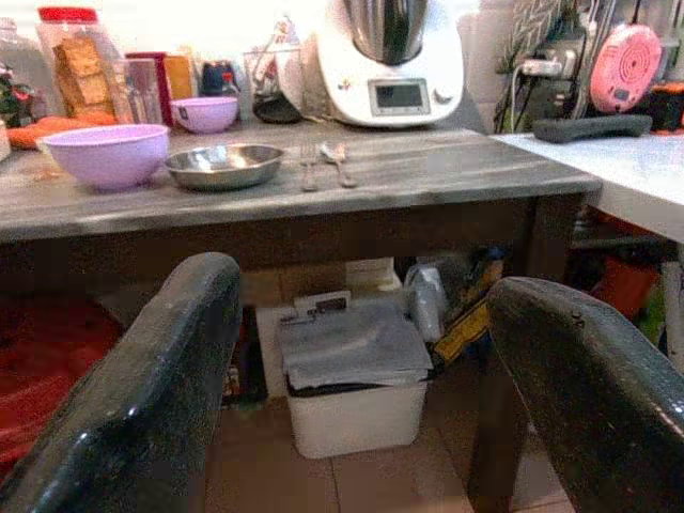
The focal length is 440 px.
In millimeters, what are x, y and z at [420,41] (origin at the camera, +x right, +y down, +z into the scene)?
(151, -437, 894)

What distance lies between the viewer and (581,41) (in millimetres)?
855

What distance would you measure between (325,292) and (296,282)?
0.275 ft

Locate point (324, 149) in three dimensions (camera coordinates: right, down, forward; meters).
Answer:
(-0.034, -0.155, 0.648)

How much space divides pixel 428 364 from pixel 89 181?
719mm

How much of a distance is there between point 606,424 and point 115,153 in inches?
21.78

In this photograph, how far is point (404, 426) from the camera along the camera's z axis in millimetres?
1020

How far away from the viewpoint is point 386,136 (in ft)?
2.712

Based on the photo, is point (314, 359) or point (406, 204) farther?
point (314, 359)

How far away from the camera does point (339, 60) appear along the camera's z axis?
877 millimetres

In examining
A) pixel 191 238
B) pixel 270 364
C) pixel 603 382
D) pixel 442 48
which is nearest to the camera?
pixel 603 382

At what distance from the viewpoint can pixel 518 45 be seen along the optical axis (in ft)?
3.248

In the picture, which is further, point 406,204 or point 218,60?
point 218,60

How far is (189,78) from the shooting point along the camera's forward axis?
95.9 cm

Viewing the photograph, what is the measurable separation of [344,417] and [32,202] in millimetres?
723

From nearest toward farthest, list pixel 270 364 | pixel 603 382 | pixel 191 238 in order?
pixel 603 382
pixel 191 238
pixel 270 364

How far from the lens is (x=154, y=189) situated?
0.539 m

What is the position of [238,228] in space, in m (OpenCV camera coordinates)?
(-0.122, -0.028, 0.488)

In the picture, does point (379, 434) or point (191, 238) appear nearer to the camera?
point (191, 238)

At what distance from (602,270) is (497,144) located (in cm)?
50.1

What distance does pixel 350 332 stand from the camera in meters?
0.991

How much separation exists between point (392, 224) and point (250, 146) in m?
0.247

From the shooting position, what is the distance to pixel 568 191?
21.06 inches
